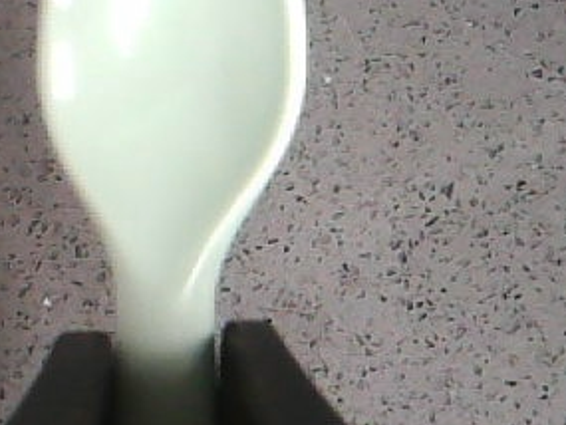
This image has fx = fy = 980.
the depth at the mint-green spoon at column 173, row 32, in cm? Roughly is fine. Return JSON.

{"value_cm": 12}

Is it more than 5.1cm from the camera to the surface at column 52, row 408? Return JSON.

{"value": true}

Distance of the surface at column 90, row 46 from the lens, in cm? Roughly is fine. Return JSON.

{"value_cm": 12}

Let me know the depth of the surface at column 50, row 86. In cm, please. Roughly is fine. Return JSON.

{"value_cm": 12}

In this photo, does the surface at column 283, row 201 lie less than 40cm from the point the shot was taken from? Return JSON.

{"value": true}

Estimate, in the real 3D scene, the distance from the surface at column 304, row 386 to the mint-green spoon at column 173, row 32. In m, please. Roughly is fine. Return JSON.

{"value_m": 0.05}

